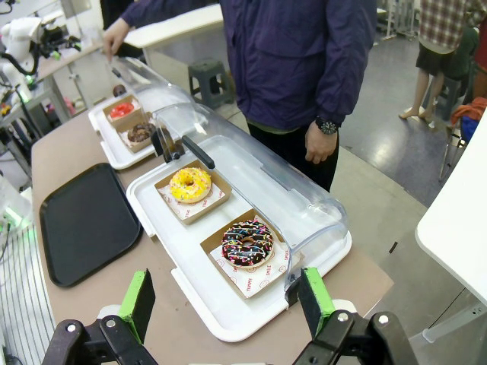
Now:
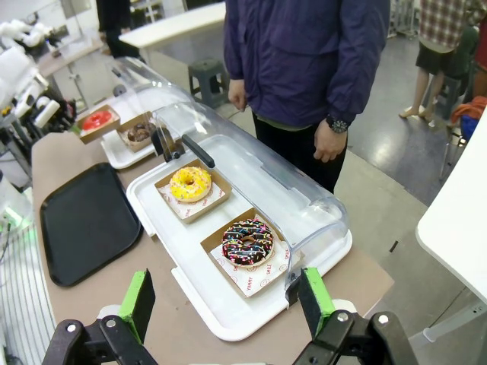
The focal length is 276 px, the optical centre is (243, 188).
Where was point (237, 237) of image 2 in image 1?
[237, 238]
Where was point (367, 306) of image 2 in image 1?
[367, 306]
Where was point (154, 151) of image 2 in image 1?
[153, 152]
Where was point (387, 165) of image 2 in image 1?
[387, 166]
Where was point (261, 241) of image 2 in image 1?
[261, 242]
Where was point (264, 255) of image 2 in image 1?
[264, 256]
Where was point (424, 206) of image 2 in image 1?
[424, 207]
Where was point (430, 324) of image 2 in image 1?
[429, 325]
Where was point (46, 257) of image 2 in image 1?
[46, 257]
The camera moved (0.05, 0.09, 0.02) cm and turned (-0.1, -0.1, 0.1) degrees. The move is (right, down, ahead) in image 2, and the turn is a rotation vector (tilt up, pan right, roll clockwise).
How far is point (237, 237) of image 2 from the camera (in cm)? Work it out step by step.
In image 1: (237, 238)
Lens distortion: small
Corrected for the turn = (237, 238) rotated by (0.1, 0.1, -0.1) degrees = (238, 238)
Disparity in x = 238 - 237 = 1 px, too small to triangulate
Estimated depth ≈ 49.4 cm
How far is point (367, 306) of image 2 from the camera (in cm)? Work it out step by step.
In image 1: (367, 306)
Lens distortion: too large to triangulate
Estimated depth ≈ 41.7 cm
